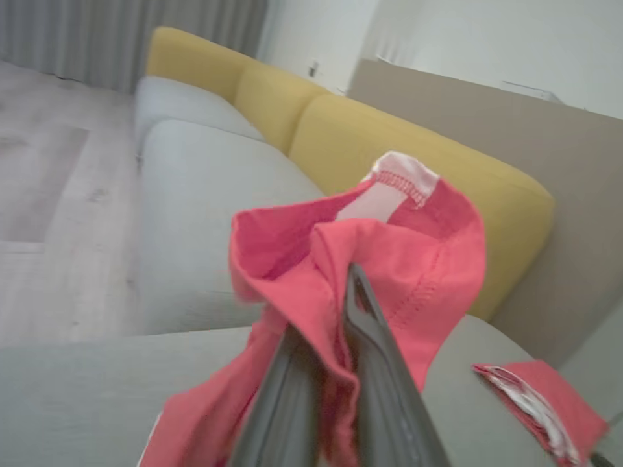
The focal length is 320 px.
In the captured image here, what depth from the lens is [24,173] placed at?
126.3 cm

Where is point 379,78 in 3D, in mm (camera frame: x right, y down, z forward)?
(337, -764, 1568)

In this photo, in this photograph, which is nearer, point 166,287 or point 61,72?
point 166,287

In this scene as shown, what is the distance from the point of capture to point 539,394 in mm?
408

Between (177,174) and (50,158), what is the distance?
0.98 m

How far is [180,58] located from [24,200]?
64.66 inches

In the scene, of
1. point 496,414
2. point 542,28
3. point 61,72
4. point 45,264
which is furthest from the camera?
point 61,72

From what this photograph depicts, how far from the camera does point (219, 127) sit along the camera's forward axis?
1.46 metres

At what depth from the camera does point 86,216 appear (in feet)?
3.84

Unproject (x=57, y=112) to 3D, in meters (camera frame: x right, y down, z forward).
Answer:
(-1.509, -0.720, 1.971)

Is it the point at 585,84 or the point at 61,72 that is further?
the point at 61,72

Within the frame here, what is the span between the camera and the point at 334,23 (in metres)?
2.03

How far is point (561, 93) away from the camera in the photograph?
1036 mm

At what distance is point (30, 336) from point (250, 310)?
1.819 feet

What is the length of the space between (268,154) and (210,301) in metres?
0.92

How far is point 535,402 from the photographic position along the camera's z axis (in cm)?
40.7

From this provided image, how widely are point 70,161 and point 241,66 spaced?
4.778ft

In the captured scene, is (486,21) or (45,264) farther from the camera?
(486,21)

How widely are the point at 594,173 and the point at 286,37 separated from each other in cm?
253.5

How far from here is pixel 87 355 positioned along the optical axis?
12.81 inches

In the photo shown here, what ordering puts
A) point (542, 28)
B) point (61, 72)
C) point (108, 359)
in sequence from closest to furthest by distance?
1. point (108, 359)
2. point (542, 28)
3. point (61, 72)

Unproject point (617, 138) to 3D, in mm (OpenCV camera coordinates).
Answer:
(756, -238, 718)

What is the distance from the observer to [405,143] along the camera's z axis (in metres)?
0.97
